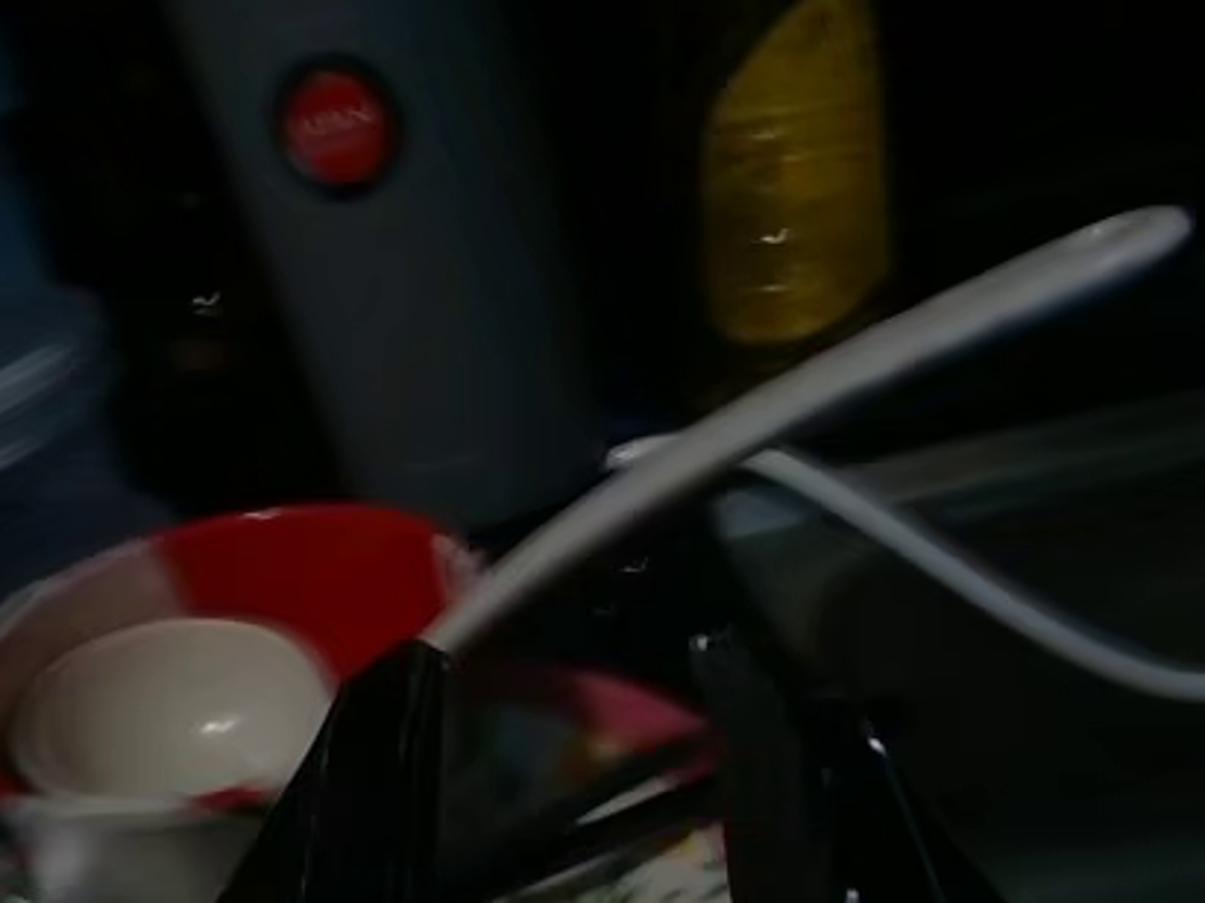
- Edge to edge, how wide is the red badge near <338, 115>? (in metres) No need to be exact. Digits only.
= 0.04
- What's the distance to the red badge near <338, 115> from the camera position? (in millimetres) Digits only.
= 383
